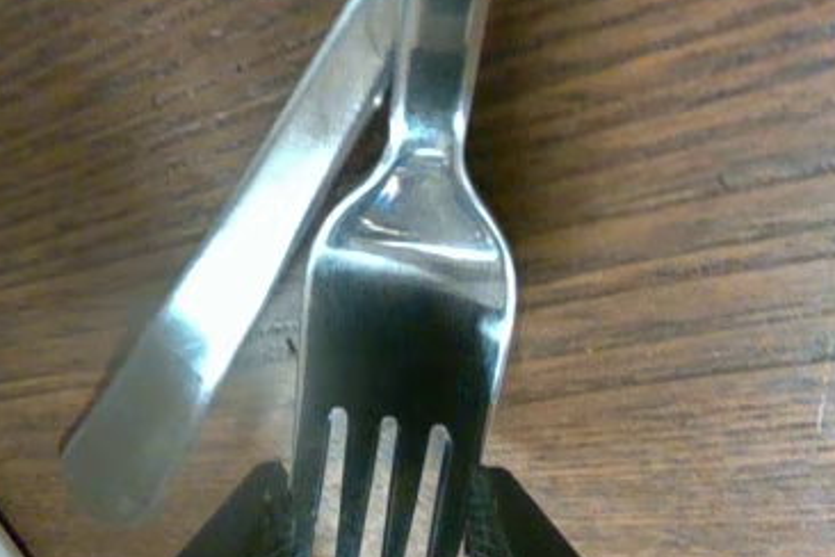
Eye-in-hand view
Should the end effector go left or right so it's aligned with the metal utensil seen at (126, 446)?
left
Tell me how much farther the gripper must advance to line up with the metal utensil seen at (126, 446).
29 millimetres
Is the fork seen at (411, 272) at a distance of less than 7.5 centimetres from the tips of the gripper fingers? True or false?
true
